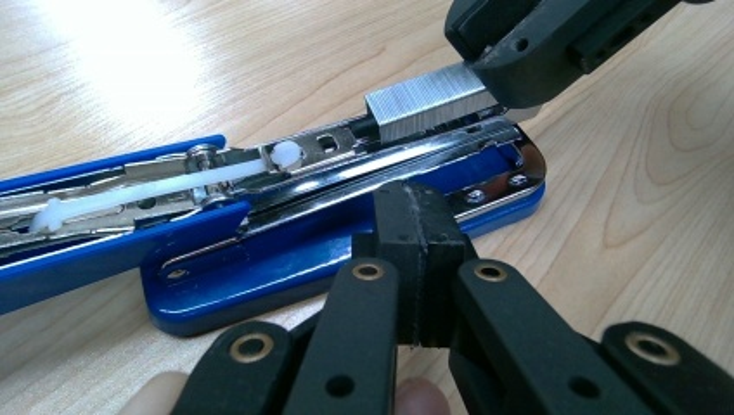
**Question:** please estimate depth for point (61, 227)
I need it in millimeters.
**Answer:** Roughly 80 millimeters from the viewpoint.

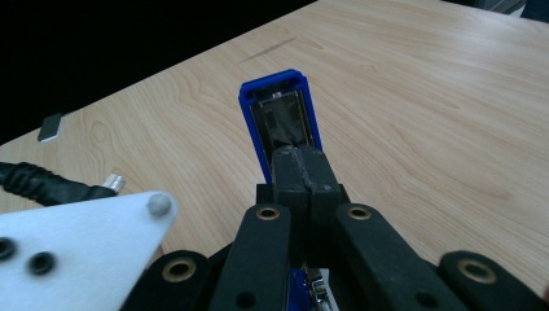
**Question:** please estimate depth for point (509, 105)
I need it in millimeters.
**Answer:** Roughly 243 millimeters from the viewpoint.

